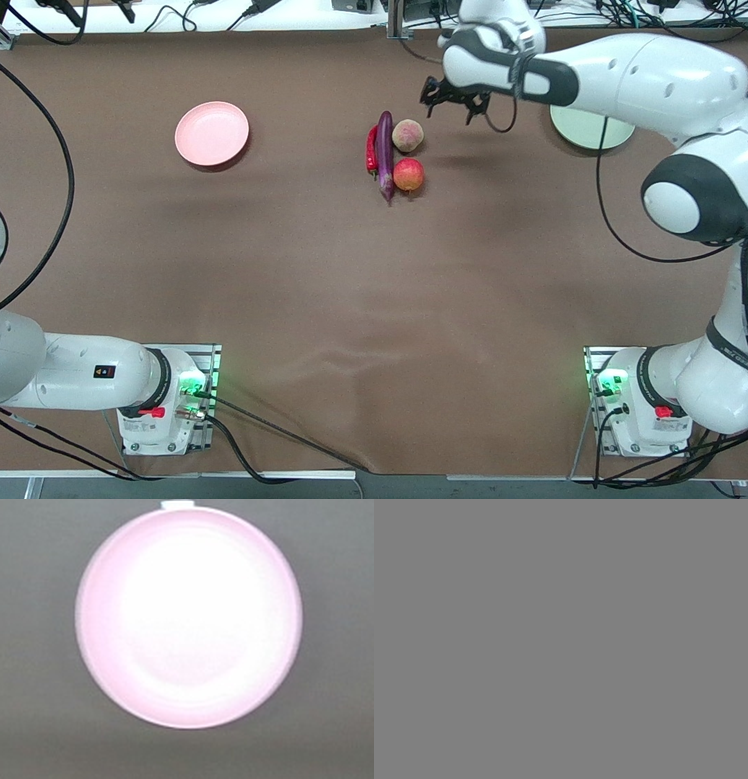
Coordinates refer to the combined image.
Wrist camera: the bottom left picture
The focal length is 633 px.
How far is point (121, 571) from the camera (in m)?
0.572
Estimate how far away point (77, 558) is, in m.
0.575
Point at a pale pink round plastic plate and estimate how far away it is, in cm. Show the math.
Location: (189, 618)
Endpoints: (109, 697), (267, 538)
Apparent size = √((267 - 109)² + (697 - 538)²) = 224 px
Actual size ≈ 20.1 cm
Depth = focal length · actual size / apparent size = 633 · 20.1 / 224 = 56.8 cm
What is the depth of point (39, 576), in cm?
57.7
